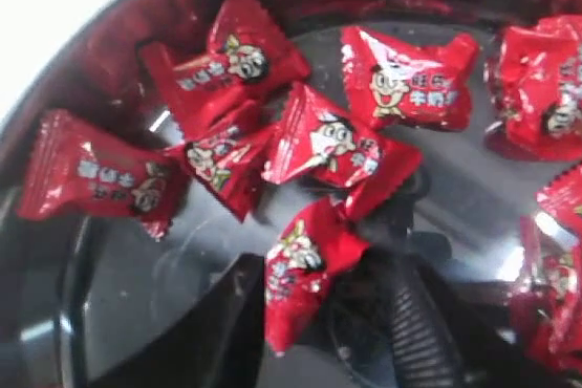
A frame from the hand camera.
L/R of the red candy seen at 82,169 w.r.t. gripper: left
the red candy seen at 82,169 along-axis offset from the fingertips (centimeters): 2.7
